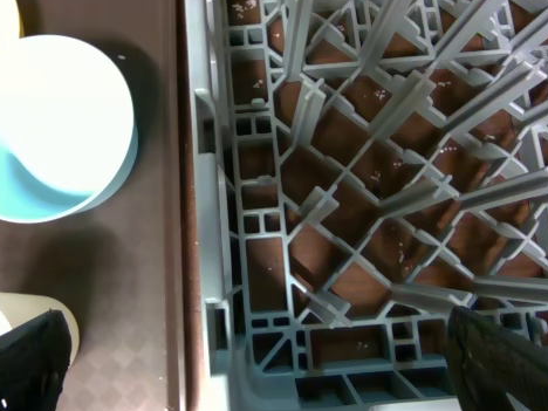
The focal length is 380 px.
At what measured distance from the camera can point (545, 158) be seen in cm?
27.1

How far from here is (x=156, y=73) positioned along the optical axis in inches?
10.87

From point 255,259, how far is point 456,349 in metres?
0.166

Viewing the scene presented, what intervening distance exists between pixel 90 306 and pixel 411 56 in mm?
279

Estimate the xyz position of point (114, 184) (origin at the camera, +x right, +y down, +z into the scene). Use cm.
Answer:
(-10.1, -1.3, 23.3)

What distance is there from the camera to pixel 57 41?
0.226 meters

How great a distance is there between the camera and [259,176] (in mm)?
251

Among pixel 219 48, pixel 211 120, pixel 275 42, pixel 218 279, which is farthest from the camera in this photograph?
pixel 275 42

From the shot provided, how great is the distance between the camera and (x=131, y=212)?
0.260 metres

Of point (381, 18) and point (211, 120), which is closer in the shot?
point (211, 120)

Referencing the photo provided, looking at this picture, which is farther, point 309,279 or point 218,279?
point 309,279

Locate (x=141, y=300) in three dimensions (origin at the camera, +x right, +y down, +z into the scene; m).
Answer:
(-0.090, 0.064, 0.251)

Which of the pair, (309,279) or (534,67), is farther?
(309,279)

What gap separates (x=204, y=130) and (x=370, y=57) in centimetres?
13.9

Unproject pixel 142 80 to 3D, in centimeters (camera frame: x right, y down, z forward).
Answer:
(-9.8, -9.3, 27.5)

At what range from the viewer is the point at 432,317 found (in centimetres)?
24.3

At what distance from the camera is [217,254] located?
16.2 centimetres

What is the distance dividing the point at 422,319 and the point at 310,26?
8.29 inches

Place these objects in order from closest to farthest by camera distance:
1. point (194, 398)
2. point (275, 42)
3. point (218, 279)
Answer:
point (218, 279) → point (194, 398) → point (275, 42)

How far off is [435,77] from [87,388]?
1.053 feet

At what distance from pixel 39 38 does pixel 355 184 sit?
0.722ft

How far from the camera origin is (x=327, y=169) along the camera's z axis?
0.262 m

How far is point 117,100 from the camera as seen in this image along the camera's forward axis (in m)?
0.249
